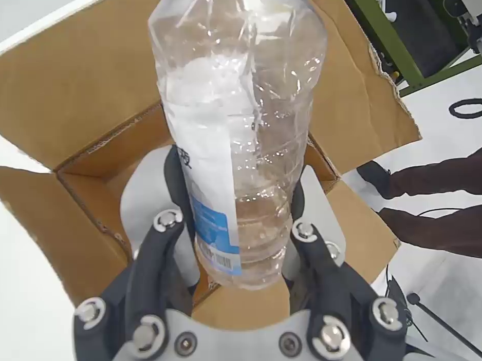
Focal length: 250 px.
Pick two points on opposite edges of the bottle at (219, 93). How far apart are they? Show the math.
Physical span ~ 5.5 cm
Opposite edges: (160, 93), (312, 93)
Span in the image = 312 - 160 = 152 px
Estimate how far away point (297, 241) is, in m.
0.09
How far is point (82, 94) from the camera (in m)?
0.25
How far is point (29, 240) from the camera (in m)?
0.40
